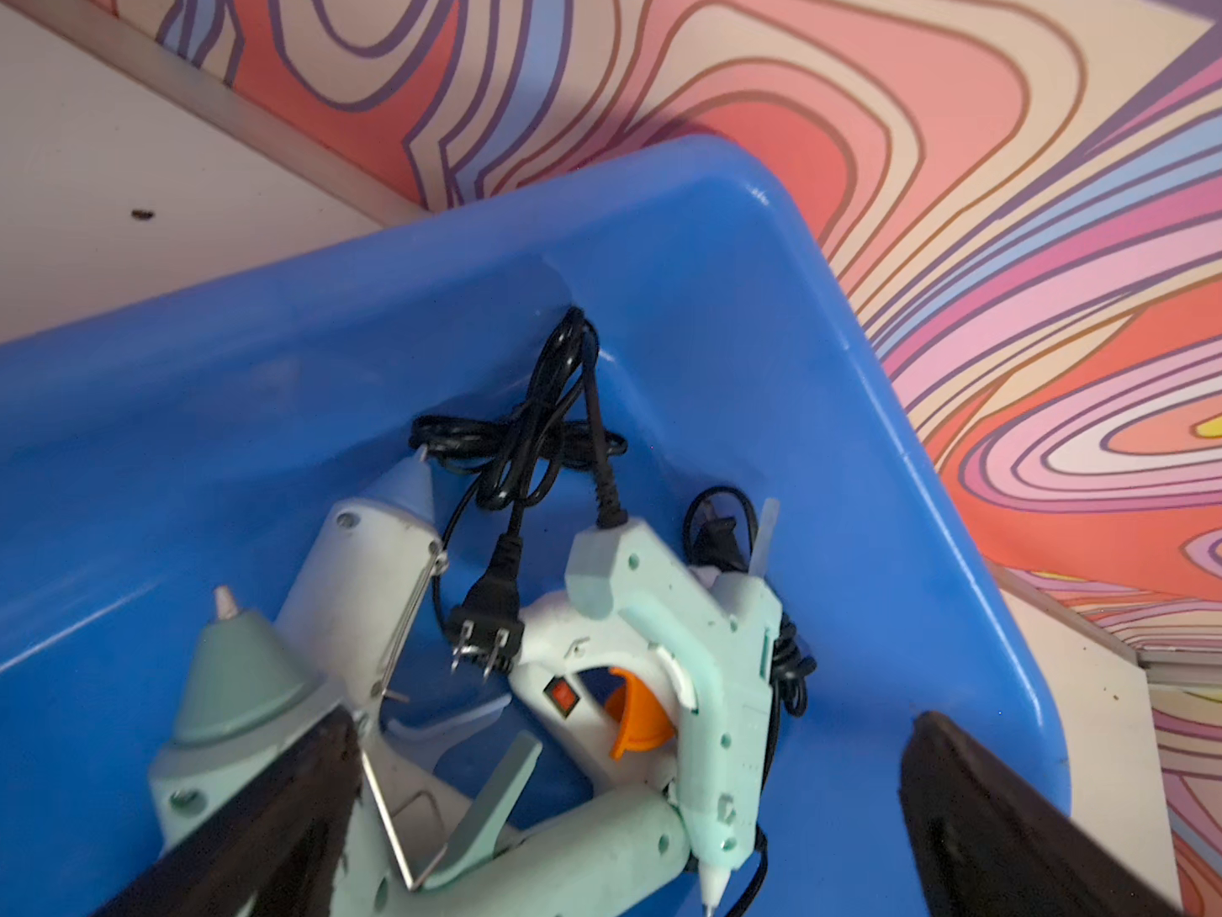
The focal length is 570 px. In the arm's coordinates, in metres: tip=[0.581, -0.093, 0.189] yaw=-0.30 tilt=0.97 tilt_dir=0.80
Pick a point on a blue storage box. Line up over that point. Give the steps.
Blue storage box: pixel (119, 463)
Where the gripper would land: (408, 694)
Offset right in the picture ≈ -0.087 m
Offset up in the picture ≈ 0.052 m
Picture right, in the arm's axes = (cos(yaw), sin(yaw)) = (cos(-0.30), sin(-0.30)) = (0.955, -0.296)
Picture up, in the arm's axes = (-sin(yaw), cos(yaw)) = (0.296, 0.955)
Move = offset right × picture right + offset up × picture up = -0.087 × (0.955, -0.296) + 0.052 × (0.296, 0.955) = (-0.068, 0.075) m
Target = tip + move = (0.581, -0.093) + (-0.068, 0.075) = (0.513, -0.018) m
Distance to move = √((-0.068)² + 0.075²) = 0.101 m
Already lined up (within 0.02 m)? 0.101 ≥ 0.02, so no
